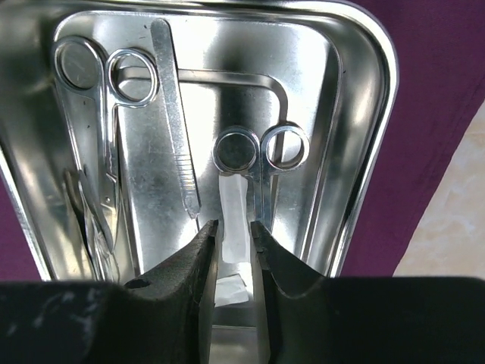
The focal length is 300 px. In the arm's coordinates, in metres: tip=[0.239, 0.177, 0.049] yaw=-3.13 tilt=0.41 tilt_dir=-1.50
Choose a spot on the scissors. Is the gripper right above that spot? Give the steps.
Scissors: pixel (260, 170)
Spot straight below the gripper: (237, 192)
Error right in the image ~ 0.013 m
Error up in the image ~ 0.016 m
Image right, in the arm's axes = (cos(yaw), sin(yaw)) = (cos(-3.13), sin(-3.13)) = (-1.000, -0.012)
Image up, in the arm's axes = (-sin(yaw), cos(yaw)) = (0.012, -1.000)
Move = error right * image right + error up * image up = 0.013 * (-1.000, -0.012) + 0.016 * (0.012, -1.000) = (-0.013, -0.016) m
New position = tip + move = (0.239, 0.177) + (-0.013, -0.016) = (0.226, 0.161) m
Distance to move = sqrt((-0.013)**2 + (-0.016)**2) = 0.021 m
Lined up (within 0.02 m)? 0.021 >= 0.02, so no
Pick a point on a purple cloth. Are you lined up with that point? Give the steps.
Purple cloth: pixel (436, 34)
Spot straight below the gripper: (237, 192)
Error right in the image ~ 0.092 m
Error up in the image ~ 0.088 m
Image right, in the arm's axes = (cos(yaw), sin(yaw)) = (cos(-3.13), sin(-3.13)) = (-1.000, -0.012)
Image up, in the arm's axes = (-sin(yaw), cos(yaw)) = (0.012, -1.000)
Move = error right * image right + error up * image up = 0.092 * (-1.000, -0.012) + 0.088 * (0.012, -1.000) = (-0.091, -0.089) m
New position = tip + move = (0.239, 0.177) + (-0.091, -0.089) = (0.148, 0.088) m
Distance to move = sqrt((-0.091)**2 + (-0.089)**2) = 0.127 m
Lined up (within 0.02 m)? 0.127 >= 0.02, so no
